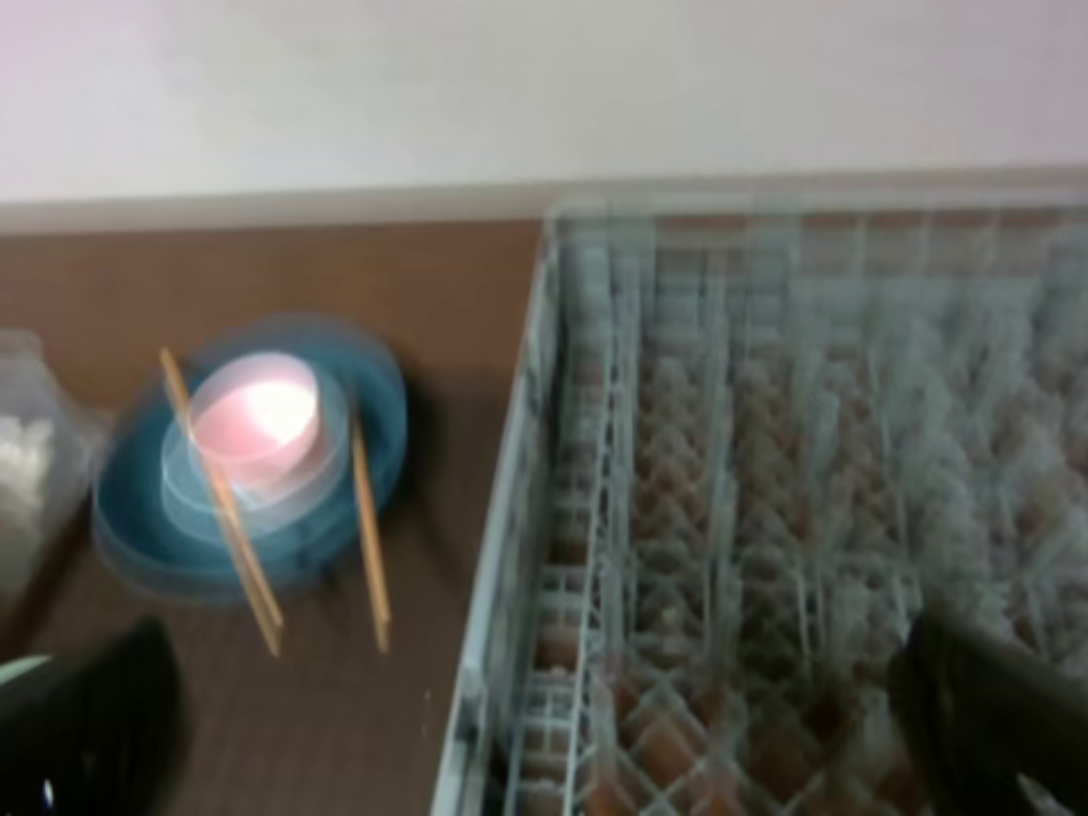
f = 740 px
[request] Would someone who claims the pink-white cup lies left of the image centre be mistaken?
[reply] no
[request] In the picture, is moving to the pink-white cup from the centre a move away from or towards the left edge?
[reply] towards
